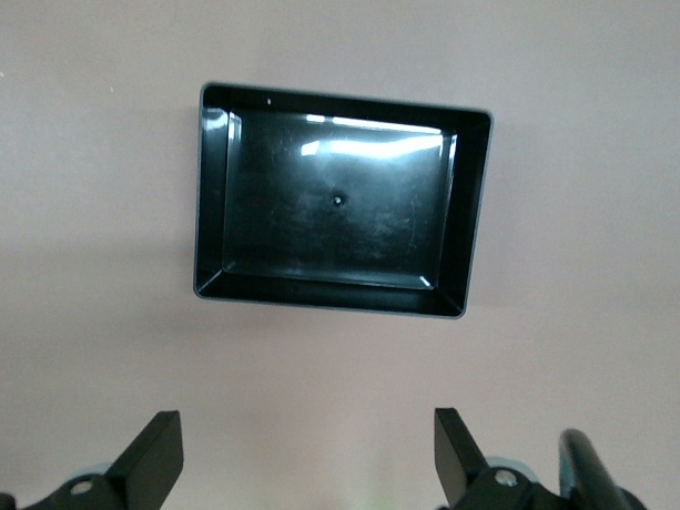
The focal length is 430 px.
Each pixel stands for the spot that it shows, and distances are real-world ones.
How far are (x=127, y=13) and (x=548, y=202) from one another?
0.60 m

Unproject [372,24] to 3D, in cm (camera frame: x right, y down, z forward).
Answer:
(4.1, -29.4, 54.8)

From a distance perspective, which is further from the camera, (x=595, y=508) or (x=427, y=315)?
(x=427, y=315)

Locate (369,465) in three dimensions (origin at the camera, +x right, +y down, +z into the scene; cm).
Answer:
(4.6, 32.5, 65.7)

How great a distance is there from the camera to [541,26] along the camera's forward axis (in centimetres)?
54.9

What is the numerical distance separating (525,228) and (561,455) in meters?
0.52

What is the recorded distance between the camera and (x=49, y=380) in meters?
0.62

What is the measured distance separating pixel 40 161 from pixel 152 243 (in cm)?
18.1

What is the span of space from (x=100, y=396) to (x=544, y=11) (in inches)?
31.98

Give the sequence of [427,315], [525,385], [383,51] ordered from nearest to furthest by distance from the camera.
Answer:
[427,315]
[383,51]
[525,385]

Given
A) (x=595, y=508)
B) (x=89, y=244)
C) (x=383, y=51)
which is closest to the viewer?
(x=595, y=508)

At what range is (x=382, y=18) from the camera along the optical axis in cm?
54.6

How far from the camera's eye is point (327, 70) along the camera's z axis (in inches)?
21.96

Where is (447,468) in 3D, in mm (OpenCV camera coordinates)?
(33, 66, 131)

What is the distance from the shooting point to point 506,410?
643 mm

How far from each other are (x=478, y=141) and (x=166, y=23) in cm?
41.7

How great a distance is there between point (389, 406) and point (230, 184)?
0.40 m

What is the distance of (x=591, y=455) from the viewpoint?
113 mm

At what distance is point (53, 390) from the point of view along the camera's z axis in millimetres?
628

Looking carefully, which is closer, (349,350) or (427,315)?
(427,315)

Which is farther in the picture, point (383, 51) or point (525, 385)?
point (525, 385)

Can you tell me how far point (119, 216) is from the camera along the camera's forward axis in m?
0.58

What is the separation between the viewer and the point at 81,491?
100 millimetres
